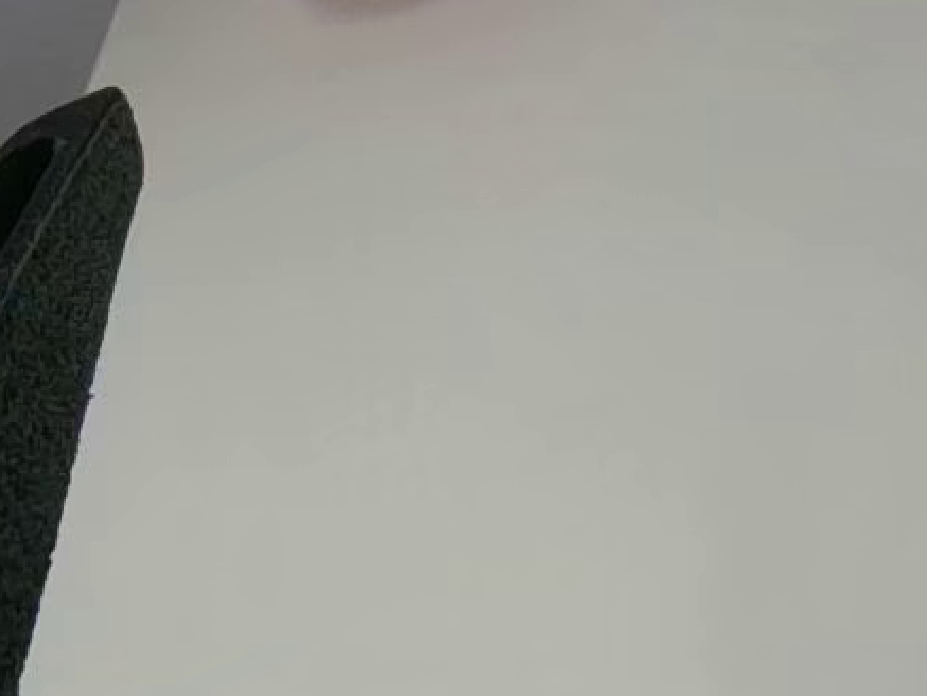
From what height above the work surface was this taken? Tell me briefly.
It's 236 millimetres up.
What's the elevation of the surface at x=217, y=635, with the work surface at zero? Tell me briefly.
Its height is 0 millimetres.
